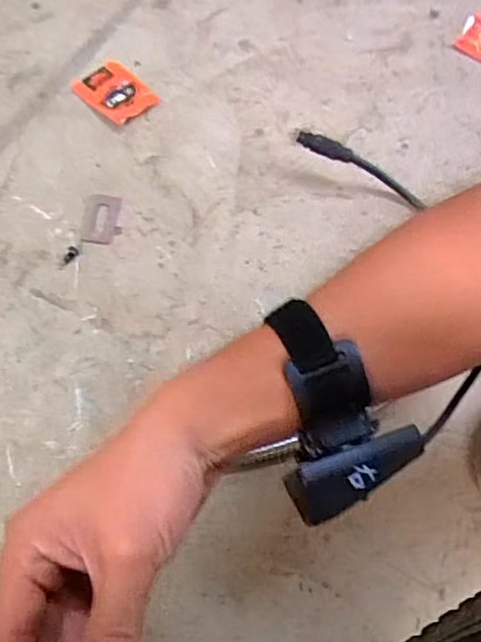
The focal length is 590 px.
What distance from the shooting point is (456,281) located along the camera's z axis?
268 millimetres

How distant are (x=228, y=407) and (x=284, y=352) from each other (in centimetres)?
3.6

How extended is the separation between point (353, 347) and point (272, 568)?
0.210m

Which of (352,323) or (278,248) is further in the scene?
(278,248)

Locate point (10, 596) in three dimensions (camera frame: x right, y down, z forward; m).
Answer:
(-0.092, 0.110, 0.229)

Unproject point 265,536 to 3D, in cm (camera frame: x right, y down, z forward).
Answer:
(1.8, 15.3, 41.1)

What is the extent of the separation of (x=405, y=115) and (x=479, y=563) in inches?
15.61

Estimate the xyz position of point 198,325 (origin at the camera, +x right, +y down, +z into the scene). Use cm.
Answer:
(-3.3, 0.4, 47.3)

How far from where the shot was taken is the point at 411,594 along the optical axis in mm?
396

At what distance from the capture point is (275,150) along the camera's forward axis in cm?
54.4

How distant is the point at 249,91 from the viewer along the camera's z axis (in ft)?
1.874

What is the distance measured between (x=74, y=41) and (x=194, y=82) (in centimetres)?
12.3

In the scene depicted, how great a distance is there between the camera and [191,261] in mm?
496

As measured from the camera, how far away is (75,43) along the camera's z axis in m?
0.582

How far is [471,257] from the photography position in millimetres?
267

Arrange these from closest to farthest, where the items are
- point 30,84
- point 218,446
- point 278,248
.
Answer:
1. point 218,446
2. point 278,248
3. point 30,84

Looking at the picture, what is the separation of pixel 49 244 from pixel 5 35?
232 mm

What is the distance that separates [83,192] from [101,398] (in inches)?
7.30

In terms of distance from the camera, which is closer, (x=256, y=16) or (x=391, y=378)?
(x=391, y=378)

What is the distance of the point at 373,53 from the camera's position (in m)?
0.592

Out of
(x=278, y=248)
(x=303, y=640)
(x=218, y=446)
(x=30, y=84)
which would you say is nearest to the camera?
(x=218, y=446)

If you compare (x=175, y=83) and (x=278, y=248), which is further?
(x=175, y=83)

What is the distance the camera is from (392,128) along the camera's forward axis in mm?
557
